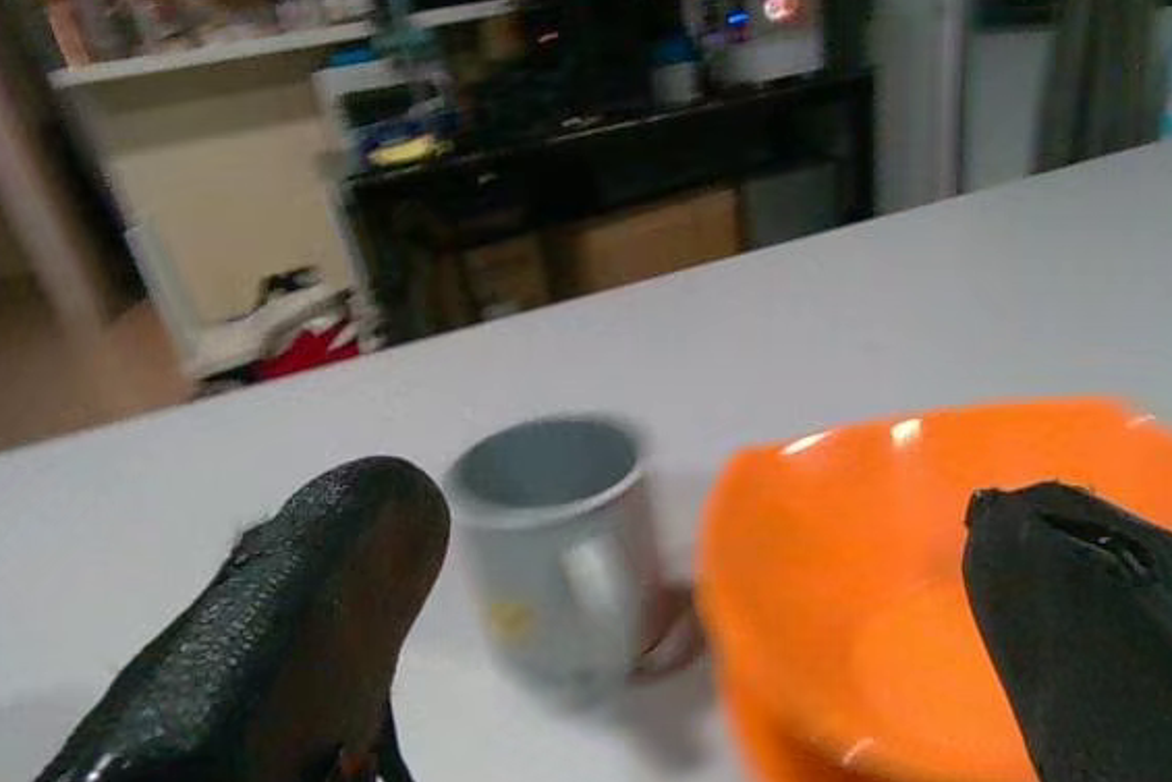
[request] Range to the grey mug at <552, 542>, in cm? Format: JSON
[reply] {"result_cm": 28.2}
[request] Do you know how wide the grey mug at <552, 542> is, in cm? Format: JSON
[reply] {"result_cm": 7.0}
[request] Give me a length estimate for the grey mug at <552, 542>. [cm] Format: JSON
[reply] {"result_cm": 10.9}
